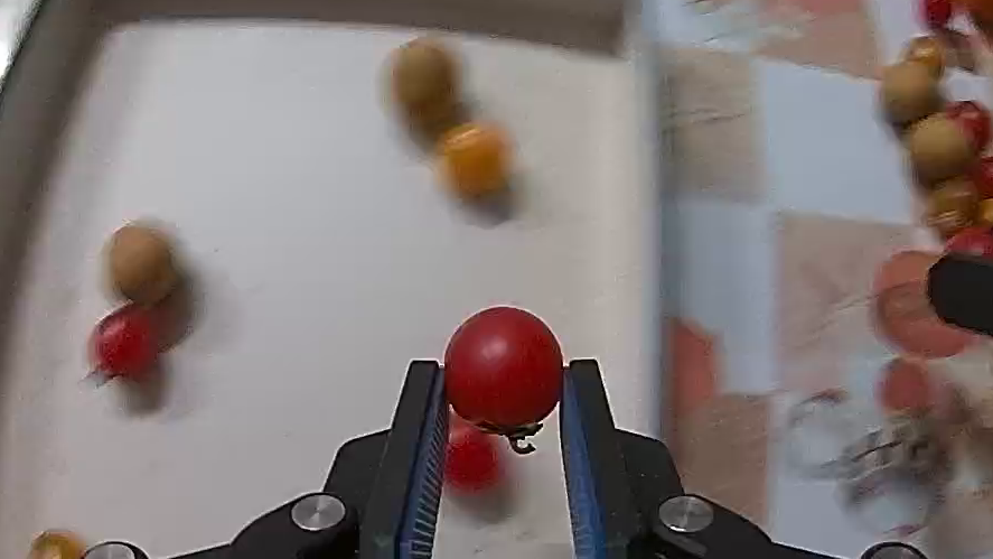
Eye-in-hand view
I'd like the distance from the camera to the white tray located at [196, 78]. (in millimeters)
Roughly 219 mm.
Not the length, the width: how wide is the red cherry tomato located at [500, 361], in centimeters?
My estimate is 2 cm.
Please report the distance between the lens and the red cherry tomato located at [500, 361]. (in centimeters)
It's about 11 cm away.
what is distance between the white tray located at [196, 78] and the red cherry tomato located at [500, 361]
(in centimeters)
Somewhere around 16 cm.
